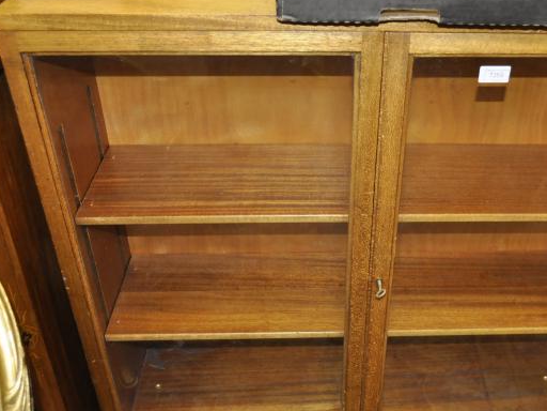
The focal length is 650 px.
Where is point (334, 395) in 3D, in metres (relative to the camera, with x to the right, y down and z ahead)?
(0.13, 0.41, 1.41)

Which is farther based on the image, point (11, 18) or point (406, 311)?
point (406, 311)

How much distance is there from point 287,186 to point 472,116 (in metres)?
0.38

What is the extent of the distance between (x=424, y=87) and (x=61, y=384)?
33.1 inches

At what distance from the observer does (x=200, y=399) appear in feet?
4.70

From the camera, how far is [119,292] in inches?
52.2

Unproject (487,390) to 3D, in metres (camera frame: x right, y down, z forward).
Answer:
(0.48, 0.41, 1.41)

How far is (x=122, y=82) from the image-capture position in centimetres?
120

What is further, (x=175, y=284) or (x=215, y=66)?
(x=175, y=284)

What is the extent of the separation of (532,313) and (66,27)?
37.6 inches

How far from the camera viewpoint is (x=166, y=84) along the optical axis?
1187mm

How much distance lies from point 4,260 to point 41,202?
0.11 m

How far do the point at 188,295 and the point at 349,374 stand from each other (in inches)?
14.0

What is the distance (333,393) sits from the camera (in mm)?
1410

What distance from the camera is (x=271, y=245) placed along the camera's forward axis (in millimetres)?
1380

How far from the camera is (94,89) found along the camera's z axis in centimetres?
119

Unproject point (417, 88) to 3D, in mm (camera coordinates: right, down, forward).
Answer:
(234, -190, 1054)

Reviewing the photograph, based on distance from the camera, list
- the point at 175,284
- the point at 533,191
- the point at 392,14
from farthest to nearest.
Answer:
1. the point at 175,284
2. the point at 533,191
3. the point at 392,14

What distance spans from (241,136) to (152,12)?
1.28 feet

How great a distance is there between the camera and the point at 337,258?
51.1 inches

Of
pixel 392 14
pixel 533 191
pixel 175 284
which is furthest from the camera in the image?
pixel 175 284

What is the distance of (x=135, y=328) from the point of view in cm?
124
